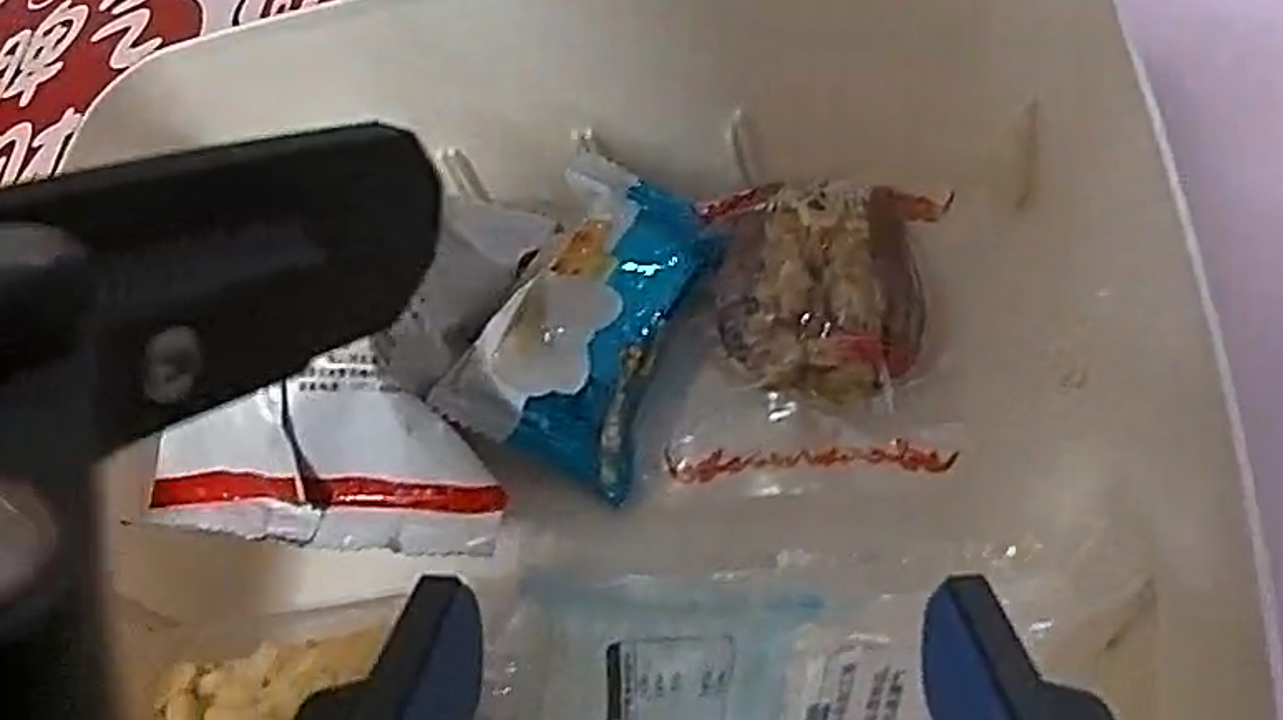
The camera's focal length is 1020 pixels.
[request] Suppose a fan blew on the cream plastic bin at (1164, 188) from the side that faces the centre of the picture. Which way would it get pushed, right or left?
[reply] right
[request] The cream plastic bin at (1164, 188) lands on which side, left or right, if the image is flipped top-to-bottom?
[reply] right
